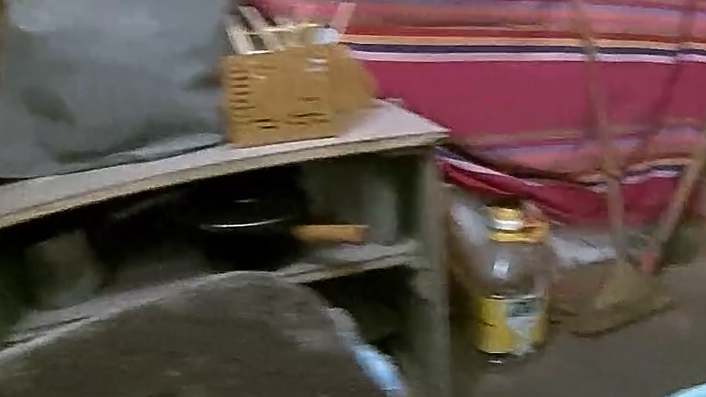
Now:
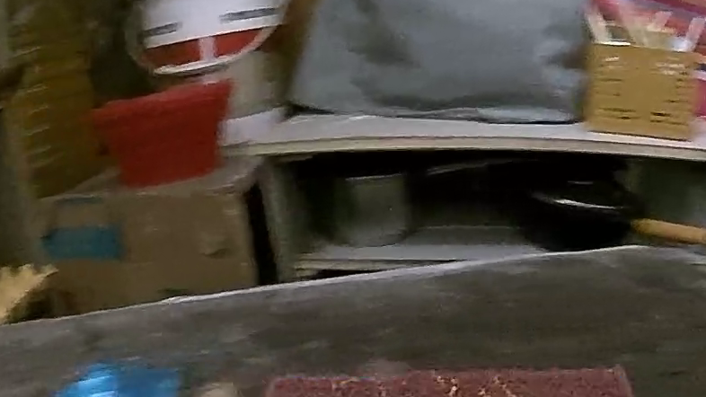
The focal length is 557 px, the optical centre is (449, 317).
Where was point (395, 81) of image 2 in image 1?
[64, 137]
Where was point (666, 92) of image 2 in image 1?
[302, 91]
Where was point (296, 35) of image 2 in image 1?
out of view
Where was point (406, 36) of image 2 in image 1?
[62, 93]
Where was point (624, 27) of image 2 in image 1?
[261, 33]
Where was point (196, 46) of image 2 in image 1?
out of view
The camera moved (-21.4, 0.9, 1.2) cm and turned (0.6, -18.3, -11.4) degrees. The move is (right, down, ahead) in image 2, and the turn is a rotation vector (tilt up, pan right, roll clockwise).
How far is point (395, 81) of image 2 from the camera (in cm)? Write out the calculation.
In image 1: (64, 137)
Lens distortion: too large to triangulate
Depth by eye ≈ 83.0 cm
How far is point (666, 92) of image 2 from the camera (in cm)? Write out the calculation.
In image 1: (302, 91)
Lens distortion: too large to triangulate
Depth by eye ≈ 71.1 cm
